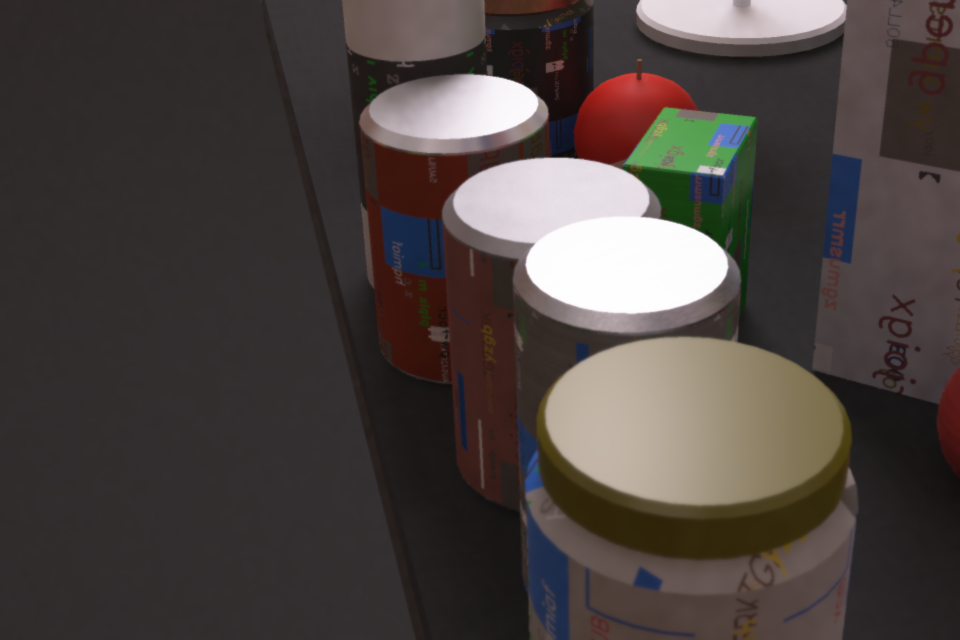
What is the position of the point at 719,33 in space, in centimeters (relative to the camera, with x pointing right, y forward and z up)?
(15.1, 88.9, 18.1)

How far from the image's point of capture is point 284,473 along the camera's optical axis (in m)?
1.948

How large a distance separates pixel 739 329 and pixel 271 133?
8.115ft

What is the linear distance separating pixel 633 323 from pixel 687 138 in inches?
7.81

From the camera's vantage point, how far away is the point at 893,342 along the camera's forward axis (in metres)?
0.551

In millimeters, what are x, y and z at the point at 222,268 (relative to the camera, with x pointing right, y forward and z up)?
(-452, 2472, 90)

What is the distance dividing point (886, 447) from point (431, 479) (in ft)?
0.563

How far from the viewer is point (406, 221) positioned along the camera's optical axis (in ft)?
1.775

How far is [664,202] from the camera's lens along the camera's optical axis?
0.546 meters

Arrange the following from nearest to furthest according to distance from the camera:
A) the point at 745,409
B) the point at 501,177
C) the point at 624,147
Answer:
the point at 745,409 → the point at 501,177 → the point at 624,147

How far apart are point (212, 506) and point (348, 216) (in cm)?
124.6

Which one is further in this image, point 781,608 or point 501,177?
point 501,177

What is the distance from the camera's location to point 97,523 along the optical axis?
6.133ft

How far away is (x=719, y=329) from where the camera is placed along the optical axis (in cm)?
39.5

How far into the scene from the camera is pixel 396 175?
533mm

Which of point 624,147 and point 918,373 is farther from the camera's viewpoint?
point 624,147

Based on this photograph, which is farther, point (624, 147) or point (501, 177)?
point (624, 147)

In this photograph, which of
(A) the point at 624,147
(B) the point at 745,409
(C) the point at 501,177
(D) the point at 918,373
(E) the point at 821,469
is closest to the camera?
(E) the point at 821,469

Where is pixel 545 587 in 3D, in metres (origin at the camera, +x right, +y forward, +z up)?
(0.015, 0.327, -0.062)

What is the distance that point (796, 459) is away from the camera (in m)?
0.306

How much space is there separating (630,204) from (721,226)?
85 millimetres

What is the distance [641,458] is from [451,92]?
285mm

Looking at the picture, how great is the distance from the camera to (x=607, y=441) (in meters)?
0.314
